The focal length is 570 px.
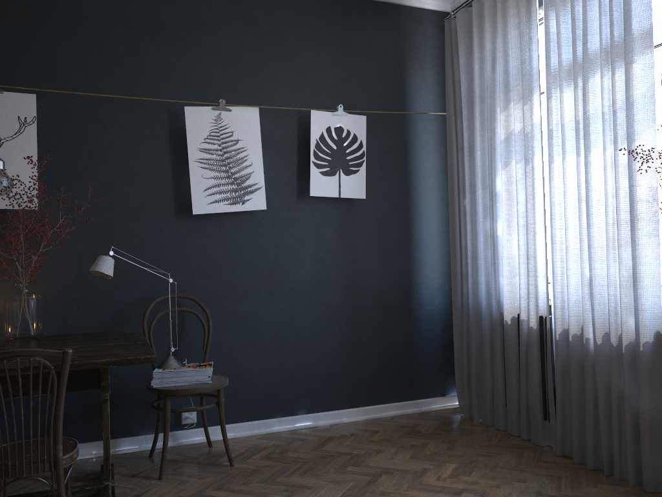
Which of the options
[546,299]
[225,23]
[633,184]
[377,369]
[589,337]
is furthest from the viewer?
[377,369]

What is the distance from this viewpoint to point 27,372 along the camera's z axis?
2.12 m

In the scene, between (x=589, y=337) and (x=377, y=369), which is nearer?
(x=589, y=337)

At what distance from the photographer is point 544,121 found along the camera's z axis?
3736 mm

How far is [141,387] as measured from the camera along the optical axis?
3.45 m

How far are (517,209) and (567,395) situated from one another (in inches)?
43.1

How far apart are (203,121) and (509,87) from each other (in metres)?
1.88

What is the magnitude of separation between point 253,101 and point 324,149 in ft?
1.83

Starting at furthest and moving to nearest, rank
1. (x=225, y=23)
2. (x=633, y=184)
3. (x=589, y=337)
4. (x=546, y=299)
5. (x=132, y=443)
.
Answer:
1. (x=225, y=23)
2. (x=132, y=443)
3. (x=546, y=299)
4. (x=589, y=337)
5. (x=633, y=184)

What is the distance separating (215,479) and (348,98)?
8.50 feet

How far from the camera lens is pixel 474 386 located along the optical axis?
12.6ft

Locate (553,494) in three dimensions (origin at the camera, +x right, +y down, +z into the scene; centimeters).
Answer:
(101, 107, 260)

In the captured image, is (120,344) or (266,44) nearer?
(120,344)

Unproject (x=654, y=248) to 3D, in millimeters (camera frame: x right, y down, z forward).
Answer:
(1458, -40, 2584)

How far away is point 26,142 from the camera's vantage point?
10.4ft

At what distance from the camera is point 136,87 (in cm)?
348

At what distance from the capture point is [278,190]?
12.4 ft

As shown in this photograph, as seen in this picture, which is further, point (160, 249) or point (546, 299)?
point (160, 249)

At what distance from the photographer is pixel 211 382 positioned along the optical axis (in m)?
3.10

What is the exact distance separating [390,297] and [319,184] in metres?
0.96

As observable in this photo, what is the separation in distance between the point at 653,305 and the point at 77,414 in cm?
309

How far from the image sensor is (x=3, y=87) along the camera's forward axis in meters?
3.12

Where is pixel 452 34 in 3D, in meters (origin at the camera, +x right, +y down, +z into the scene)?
(0.85, -1.55, 3.98)
